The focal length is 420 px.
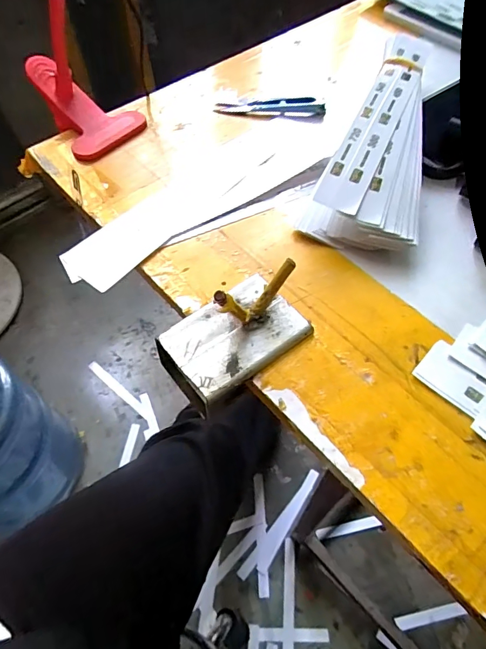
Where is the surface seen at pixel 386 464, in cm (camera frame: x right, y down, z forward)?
(7.6, 7.4, 22.4)

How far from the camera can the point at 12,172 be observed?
1.25m

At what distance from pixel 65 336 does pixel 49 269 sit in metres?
0.24

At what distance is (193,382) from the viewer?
0.801 ft

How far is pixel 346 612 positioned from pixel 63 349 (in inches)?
33.63

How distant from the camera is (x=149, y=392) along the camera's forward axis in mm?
1026

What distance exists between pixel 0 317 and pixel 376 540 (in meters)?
1.04

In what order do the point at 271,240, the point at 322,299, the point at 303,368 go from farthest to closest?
the point at 271,240
the point at 322,299
the point at 303,368

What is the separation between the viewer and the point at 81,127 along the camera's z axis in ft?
1.23

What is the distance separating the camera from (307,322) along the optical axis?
0.27 m

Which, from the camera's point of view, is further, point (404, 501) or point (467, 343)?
point (467, 343)

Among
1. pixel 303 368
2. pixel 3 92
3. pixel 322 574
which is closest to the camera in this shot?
pixel 303 368

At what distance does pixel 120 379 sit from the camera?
1038mm

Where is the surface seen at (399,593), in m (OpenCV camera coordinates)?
(0.294, 0.504, 0.796)

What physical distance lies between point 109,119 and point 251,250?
0.640ft

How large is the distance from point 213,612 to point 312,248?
2.504 feet

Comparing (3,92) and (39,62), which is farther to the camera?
(3,92)

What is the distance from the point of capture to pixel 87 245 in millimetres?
306

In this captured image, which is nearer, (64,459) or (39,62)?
(39,62)

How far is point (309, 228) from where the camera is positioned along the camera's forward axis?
307 millimetres

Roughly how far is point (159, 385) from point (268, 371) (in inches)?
32.27

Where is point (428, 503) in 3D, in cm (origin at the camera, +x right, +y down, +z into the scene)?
(9.4, 9.0, 21.4)

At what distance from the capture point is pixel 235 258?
0.986 feet
